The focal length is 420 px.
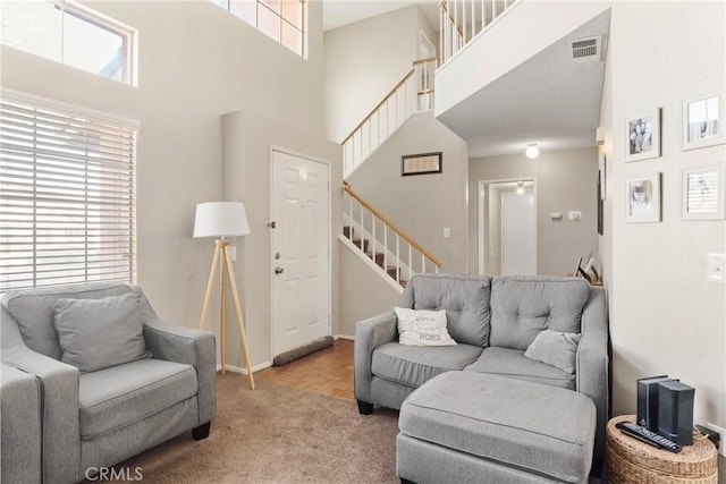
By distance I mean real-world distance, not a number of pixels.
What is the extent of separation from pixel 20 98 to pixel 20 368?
161 cm

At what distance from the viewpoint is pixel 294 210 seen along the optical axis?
414 cm

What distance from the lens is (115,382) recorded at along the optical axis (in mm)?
2107

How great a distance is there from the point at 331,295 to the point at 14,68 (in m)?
3.23

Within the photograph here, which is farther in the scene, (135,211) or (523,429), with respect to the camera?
(135,211)

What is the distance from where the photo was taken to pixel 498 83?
341 centimetres

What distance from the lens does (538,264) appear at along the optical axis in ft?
19.9

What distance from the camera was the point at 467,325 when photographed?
299cm

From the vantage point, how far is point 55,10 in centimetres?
278

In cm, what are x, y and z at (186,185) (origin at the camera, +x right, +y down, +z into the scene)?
(-146, -47, 347)

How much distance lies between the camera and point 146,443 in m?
2.14

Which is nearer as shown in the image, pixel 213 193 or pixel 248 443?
pixel 248 443

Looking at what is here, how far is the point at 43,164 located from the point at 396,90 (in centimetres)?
453

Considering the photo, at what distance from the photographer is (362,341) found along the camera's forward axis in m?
2.78

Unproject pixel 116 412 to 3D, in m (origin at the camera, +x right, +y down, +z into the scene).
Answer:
(-1.17, 0.81, 1.99)

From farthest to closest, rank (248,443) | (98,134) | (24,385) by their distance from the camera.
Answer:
(98,134) > (248,443) > (24,385)

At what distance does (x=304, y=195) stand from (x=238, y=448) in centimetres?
253

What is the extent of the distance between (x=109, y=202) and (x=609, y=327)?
3391 millimetres

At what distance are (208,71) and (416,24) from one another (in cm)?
418

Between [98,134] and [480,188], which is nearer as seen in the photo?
[98,134]

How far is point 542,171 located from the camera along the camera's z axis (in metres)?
5.95

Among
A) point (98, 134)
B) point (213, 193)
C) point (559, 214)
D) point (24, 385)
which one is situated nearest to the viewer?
point (24, 385)

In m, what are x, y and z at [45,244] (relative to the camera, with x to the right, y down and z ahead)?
(-1.99, 0.01, 2.63)
